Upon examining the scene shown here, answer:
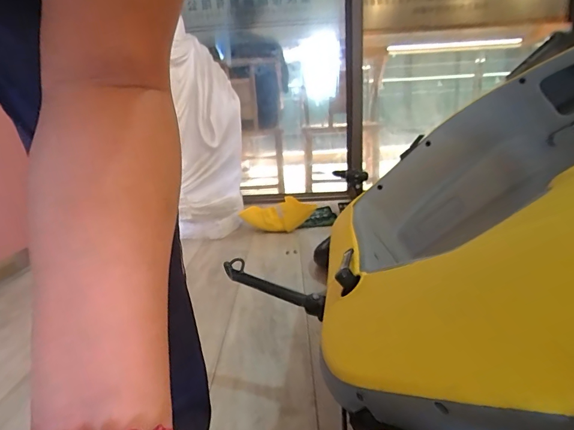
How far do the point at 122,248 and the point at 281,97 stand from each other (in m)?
2.327

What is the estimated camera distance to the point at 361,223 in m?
0.800

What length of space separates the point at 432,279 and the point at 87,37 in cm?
75.3

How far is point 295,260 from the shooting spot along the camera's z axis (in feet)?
4.543

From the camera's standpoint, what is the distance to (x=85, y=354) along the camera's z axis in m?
0.168

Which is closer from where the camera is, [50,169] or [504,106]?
[50,169]

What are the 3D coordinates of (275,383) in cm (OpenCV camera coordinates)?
(-2.5, 35.0, 78.6)

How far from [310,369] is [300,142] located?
74.08 inches

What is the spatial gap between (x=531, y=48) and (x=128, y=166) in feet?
8.546

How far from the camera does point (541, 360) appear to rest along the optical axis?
529mm

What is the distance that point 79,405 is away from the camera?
0.158 metres

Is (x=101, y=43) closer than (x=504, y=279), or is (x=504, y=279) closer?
(x=101, y=43)

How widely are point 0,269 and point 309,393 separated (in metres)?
1.197

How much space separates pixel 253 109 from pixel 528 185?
1783 millimetres

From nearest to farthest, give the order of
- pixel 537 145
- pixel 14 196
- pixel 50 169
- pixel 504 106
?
pixel 50 169, pixel 537 145, pixel 504 106, pixel 14 196

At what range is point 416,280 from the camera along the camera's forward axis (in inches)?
33.60

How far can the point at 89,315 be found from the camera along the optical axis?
0.575ft

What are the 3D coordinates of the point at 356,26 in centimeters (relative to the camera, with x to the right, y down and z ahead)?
(35.0, -95.3, 192.5)

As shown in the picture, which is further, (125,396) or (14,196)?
(14,196)

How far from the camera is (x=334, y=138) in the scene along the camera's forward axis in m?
2.282

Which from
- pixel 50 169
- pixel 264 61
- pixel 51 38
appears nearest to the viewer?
pixel 50 169

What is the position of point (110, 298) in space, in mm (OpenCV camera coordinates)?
(-85, 40, 180)

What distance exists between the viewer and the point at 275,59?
2.008 meters
